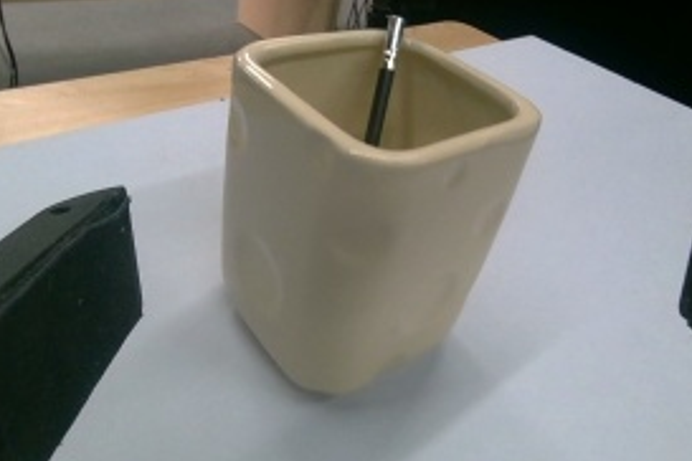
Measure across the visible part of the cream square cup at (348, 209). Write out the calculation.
Physical span ~ 9.6 cm
Edges: (226, 161), (480, 262)
Apparent span = sqrt((480 - 226)**2 + (262 - 161)**2) = 273 px
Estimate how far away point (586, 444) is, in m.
0.21
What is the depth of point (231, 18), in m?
2.31
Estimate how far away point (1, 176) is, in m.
0.27
